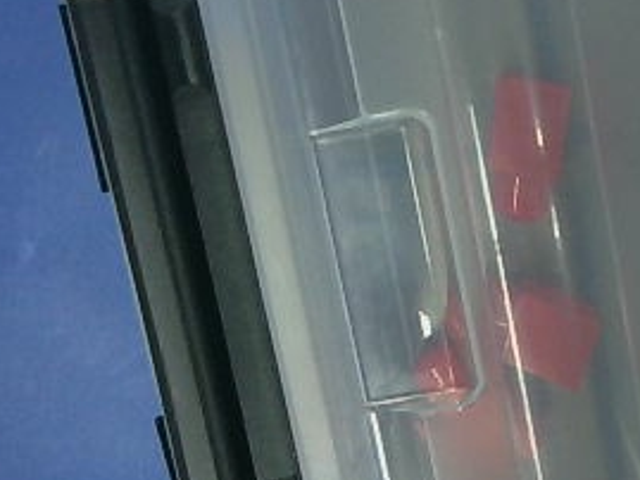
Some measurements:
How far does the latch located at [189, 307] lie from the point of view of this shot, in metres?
Approximately 0.315 m.
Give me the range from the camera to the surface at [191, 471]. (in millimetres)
321 mm, roughly.
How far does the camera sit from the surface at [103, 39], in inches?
Looks like 12.0 in.
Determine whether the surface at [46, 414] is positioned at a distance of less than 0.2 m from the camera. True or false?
False
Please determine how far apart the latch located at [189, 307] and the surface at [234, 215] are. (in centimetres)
Roughly 2.8 cm in a straight line.
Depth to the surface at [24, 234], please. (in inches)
Looks like 19.9 in.
